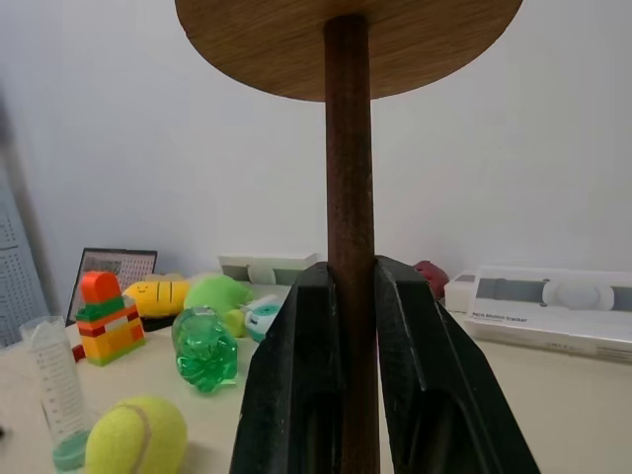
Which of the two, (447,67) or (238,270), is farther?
(238,270)

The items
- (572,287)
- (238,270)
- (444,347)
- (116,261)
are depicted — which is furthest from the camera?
(116,261)

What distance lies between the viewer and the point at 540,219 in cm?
48.1

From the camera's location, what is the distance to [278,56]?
0.396ft

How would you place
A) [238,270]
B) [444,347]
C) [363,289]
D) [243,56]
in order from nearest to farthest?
[444,347], [363,289], [243,56], [238,270]

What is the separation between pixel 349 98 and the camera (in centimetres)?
10.0

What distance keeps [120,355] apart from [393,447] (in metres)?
0.505

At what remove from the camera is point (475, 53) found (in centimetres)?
11.9

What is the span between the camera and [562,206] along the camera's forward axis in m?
0.466

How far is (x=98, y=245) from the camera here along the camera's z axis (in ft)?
3.394

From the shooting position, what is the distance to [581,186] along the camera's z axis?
452mm

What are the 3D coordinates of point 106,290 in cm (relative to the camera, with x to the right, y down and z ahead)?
(-25.6, 6.5, 48.4)

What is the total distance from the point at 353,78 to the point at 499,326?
383 mm

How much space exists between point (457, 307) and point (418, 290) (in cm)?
43.6

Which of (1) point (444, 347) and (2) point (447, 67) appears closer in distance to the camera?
(1) point (444, 347)

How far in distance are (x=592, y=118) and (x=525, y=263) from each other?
0.185 m

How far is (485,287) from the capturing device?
44.3 centimetres

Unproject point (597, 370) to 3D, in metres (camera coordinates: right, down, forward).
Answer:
(0.261, 0.120, 0.351)

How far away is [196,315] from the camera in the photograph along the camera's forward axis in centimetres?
42.5

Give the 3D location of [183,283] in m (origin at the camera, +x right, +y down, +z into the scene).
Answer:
(-0.200, 0.071, 0.609)

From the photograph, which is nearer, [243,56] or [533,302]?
[243,56]
